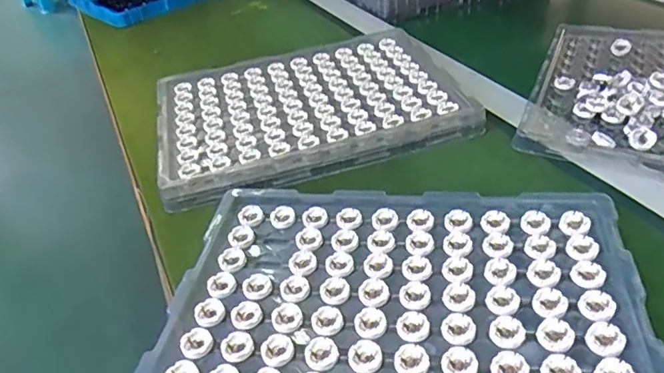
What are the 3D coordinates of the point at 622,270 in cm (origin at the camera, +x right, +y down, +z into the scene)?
(21.4, 6.2, 39.1)

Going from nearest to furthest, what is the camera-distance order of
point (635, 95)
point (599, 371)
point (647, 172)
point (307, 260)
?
1. point (599, 371)
2. point (307, 260)
3. point (647, 172)
4. point (635, 95)

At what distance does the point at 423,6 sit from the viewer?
878 mm

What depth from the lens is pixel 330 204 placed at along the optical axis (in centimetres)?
49.4

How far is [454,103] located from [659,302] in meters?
0.29

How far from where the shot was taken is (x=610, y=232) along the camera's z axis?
0.42 meters

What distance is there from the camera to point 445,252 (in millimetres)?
429

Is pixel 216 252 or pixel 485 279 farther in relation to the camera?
pixel 216 252

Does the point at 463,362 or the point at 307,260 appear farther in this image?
the point at 307,260

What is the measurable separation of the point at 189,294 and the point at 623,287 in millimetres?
324

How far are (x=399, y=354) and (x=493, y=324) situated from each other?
0.07m

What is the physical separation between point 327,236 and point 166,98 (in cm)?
31.4

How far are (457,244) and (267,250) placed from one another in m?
0.16

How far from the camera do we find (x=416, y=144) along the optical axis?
554 millimetres

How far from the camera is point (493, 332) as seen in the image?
368 millimetres

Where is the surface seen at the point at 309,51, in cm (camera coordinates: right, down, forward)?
(-3.2, -18.5, 72.6)

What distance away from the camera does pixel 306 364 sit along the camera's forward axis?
366 mm

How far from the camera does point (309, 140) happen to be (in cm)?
55.9

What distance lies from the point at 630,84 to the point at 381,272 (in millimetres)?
405

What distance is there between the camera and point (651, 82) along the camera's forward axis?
60.5 cm

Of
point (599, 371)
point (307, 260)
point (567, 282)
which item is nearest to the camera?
point (599, 371)

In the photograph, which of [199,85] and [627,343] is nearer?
[627,343]

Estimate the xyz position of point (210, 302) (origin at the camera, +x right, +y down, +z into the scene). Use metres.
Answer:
(-0.096, 0.091, 0.417)
